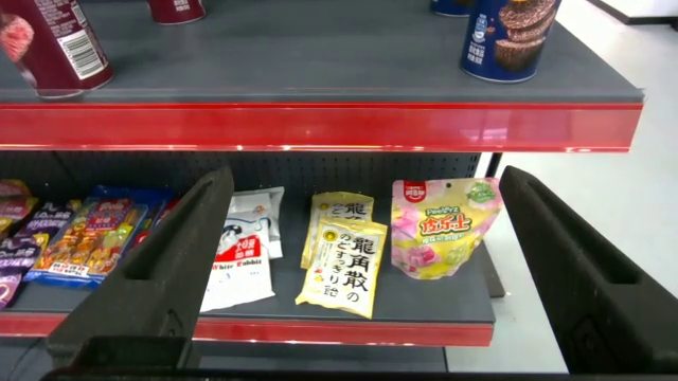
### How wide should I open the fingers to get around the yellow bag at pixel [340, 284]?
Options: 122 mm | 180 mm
122 mm

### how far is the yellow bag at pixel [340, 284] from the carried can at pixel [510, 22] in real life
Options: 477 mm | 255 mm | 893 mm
477 mm

